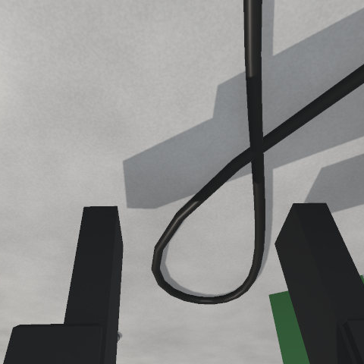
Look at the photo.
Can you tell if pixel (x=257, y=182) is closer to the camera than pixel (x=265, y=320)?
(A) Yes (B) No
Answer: A
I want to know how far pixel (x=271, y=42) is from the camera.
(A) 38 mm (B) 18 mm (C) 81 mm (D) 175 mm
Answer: C
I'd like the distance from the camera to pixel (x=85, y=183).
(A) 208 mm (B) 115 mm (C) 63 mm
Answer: B
